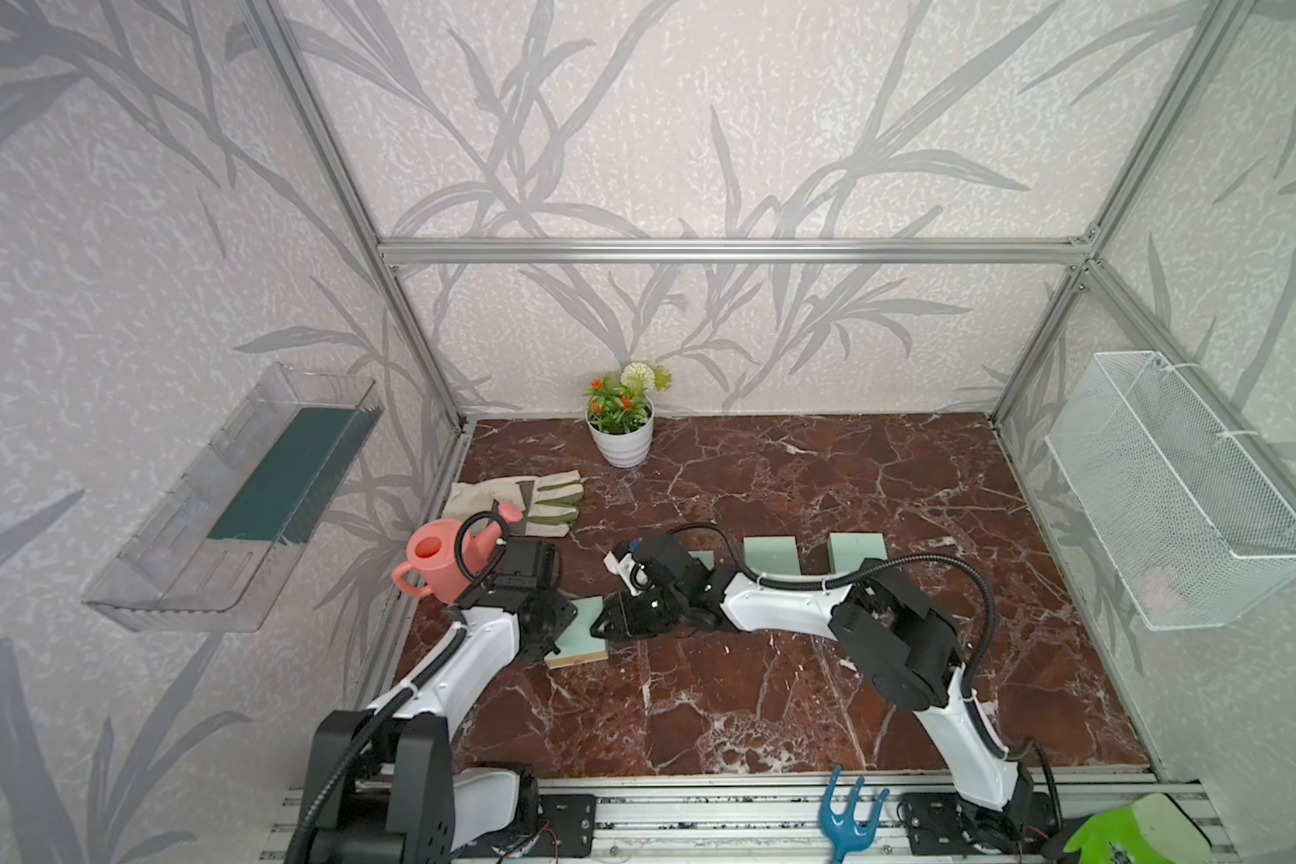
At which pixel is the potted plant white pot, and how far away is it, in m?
(620, 411), 1.024 m
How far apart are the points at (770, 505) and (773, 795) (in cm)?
48.9
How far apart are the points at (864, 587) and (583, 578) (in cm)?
55.8
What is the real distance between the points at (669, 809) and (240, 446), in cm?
71.9
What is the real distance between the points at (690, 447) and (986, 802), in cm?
77.4
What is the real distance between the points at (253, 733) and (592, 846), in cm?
45.4
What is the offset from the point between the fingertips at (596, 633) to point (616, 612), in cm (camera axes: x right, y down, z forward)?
4.1, -5.0, -7.2
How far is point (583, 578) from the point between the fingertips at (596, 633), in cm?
13.9
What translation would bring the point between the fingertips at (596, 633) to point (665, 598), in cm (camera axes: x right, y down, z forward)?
11.1, -7.4, -8.8
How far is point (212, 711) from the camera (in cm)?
67.0
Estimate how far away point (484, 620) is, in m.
0.592
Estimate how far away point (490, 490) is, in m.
1.096
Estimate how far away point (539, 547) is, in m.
0.733
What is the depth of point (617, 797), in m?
0.782
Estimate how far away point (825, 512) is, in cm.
107.8
